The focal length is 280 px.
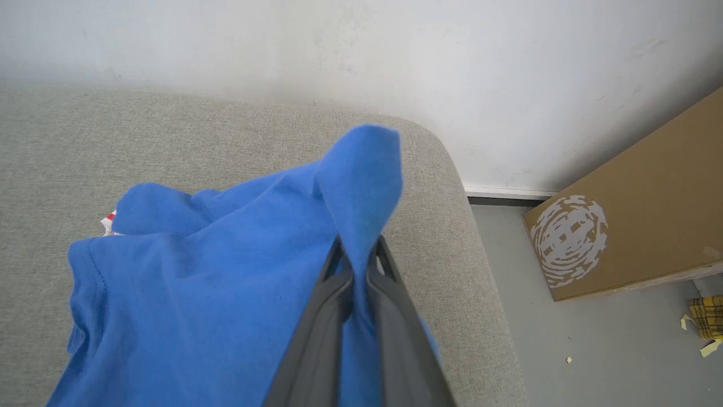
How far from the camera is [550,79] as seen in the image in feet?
1.39

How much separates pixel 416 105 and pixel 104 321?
0.45 meters

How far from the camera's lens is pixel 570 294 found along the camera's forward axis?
630mm

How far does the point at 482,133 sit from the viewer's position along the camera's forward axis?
528mm

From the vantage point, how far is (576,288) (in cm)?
61.7

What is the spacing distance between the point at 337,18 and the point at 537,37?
267 mm

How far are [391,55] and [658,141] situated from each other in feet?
1.63

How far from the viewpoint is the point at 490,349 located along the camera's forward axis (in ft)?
0.78

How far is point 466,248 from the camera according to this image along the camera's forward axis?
28.8 cm

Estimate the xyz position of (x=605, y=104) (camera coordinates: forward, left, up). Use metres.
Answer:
(0.470, -0.428, 0.170)

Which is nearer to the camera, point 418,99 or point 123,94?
point 123,94

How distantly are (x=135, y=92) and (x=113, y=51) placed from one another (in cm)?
12.0

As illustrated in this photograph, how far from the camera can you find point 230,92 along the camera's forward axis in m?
0.42

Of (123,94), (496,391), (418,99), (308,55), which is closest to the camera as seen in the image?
(496,391)

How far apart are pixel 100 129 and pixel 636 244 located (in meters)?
0.82

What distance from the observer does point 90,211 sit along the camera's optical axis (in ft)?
0.69

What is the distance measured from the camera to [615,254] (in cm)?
54.0

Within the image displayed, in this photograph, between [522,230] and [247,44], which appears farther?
[522,230]

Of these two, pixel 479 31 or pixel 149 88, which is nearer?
pixel 479 31

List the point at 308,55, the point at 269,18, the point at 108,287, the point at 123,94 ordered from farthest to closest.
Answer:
the point at 308,55 → the point at 269,18 → the point at 123,94 → the point at 108,287

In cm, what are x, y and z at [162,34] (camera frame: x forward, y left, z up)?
(33.4, 24.5, 20.8)

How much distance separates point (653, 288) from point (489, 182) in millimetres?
584

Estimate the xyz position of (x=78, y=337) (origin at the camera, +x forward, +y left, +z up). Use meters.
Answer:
(0.157, 0.168, -0.081)
